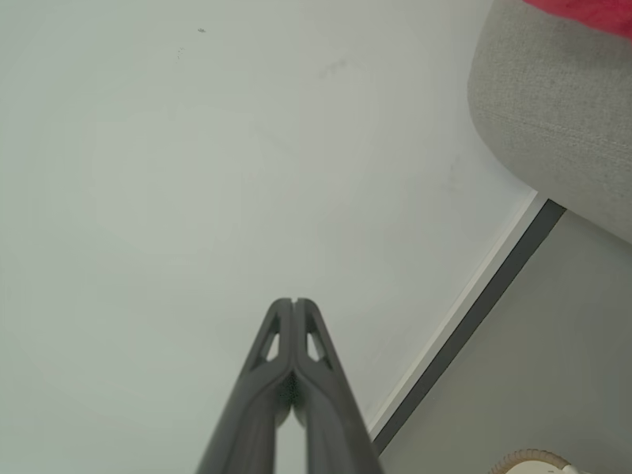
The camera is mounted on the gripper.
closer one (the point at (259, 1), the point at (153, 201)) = point at (259, 1)
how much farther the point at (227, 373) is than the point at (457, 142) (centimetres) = 11.6
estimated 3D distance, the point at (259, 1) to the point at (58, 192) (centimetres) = 36.9
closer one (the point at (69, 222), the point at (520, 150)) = point at (520, 150)
